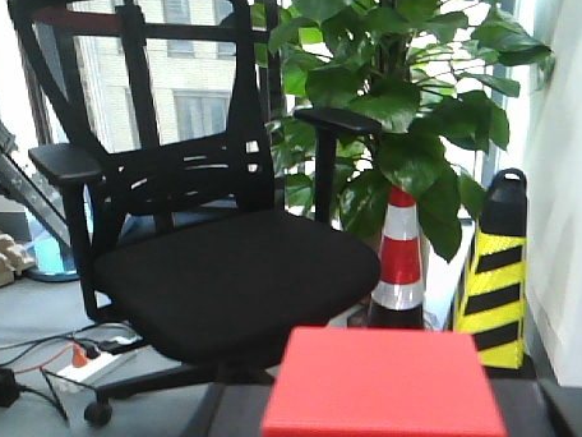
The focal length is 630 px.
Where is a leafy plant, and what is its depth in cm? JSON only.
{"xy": [366, 59], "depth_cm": 149.4}
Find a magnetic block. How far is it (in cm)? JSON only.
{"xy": [384, 432], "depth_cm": 7.8}
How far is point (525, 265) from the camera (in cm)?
146.0
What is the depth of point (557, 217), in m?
1.594
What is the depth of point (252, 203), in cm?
158.7
